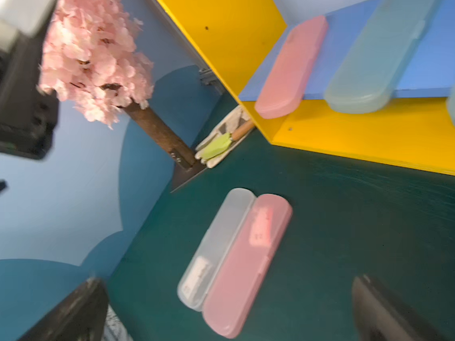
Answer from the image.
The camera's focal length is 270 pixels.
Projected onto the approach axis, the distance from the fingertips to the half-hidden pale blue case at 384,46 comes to 282mm.
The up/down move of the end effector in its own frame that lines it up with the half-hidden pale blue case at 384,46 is 39mm up.
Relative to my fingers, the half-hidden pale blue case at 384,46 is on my right.
